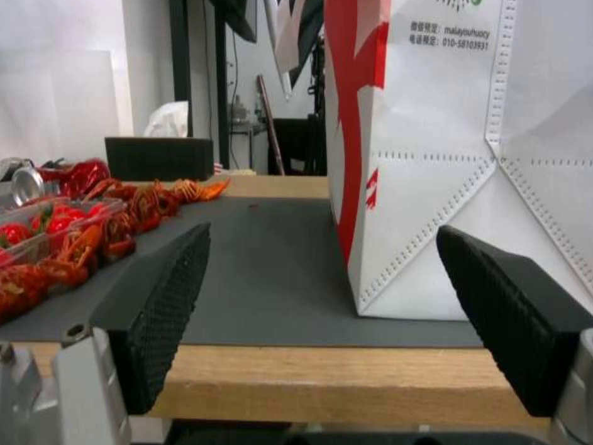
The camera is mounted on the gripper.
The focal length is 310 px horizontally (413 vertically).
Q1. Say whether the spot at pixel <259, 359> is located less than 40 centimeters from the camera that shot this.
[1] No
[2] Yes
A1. 2

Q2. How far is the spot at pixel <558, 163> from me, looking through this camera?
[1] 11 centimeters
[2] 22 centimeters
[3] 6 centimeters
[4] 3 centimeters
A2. 2

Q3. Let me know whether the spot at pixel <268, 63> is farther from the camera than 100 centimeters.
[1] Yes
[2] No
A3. 1

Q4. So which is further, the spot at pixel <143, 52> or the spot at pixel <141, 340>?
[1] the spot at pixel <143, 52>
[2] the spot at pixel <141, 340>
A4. 1

